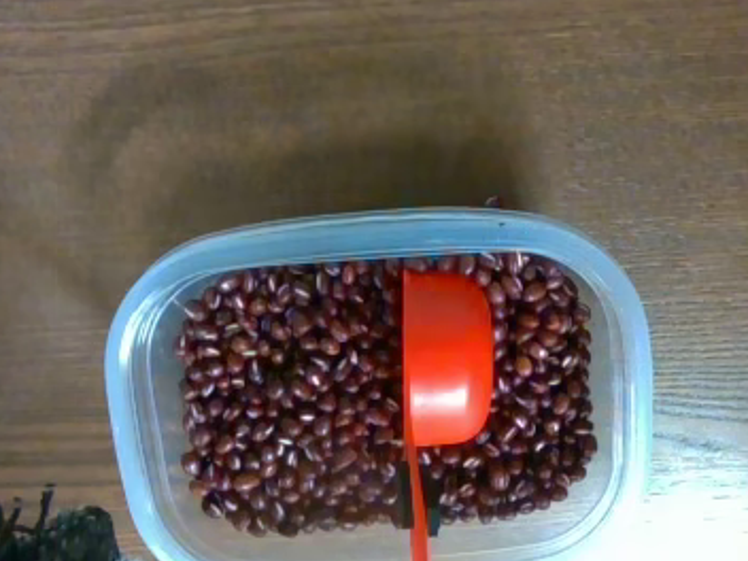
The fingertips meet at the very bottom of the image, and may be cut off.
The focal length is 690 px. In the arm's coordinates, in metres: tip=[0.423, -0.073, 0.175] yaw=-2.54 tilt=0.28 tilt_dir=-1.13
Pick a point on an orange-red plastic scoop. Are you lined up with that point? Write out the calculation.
Orange-red plastic scoop: pixel (449, 324)
Where the gripper would land: (444, 356)
Offset right in the image: about 0.001 m
Offset up in the image: about 0.009 m
Image right, in the arm's axes = (cos(yaw), sin(yaw)) = (cos(-2.54), sin(-2.54)) = (-0.824, -0.566)
Image up, in the arm's axes = (-sin(yaw), cos(yaw)) = (0.566, -0.824)
Move = offset right * image right + offset up * image up = 0.001 * (-0.824, -0.566) + 0.009 * (0.566, -0.824) = (0.004, -0.008) m
New position = tip + move = (0.423, -0.073) + (0.004, -0.008) = (0.427, -0.081) m
Distance to move = sqrt(0.004^2 + (-0.008)^2) = 0.009 m
Lined up (within 0.02 m)? 0.009 < 0.02, so yes
